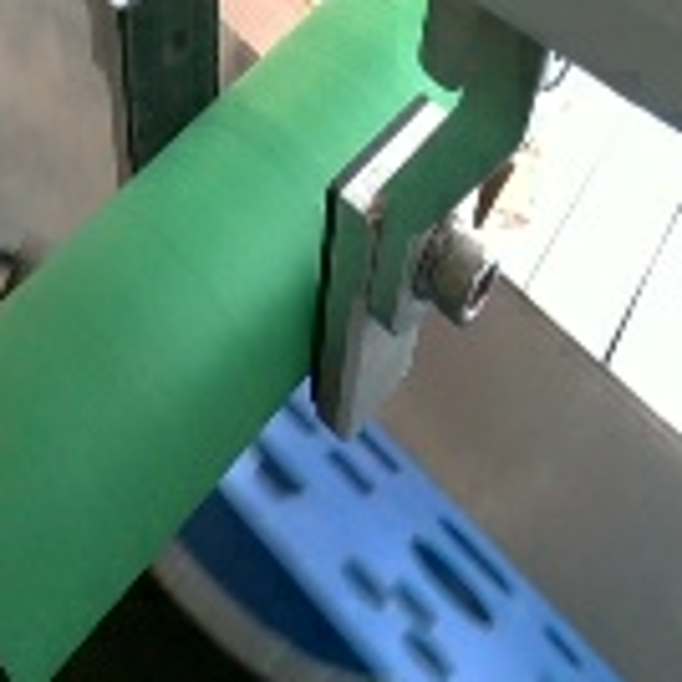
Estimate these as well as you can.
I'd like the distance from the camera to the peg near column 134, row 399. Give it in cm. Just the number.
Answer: 10.7
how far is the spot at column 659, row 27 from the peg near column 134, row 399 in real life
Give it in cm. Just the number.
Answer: 7.0
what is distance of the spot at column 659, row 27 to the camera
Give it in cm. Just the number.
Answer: 6.9
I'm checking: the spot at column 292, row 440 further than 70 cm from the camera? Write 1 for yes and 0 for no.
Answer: 0
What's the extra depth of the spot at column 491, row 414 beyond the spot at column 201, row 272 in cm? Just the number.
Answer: 46.8
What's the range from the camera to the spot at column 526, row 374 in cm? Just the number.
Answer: 58.5
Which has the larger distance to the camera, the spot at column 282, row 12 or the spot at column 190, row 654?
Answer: spot at column 282, row 12
